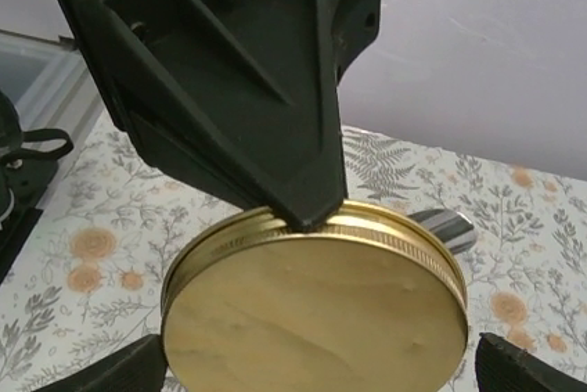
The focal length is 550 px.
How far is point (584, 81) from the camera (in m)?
0.66
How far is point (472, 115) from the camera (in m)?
0.71
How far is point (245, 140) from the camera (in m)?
0.13
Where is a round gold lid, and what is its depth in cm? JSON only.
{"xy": [328, 328], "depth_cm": 14.1}
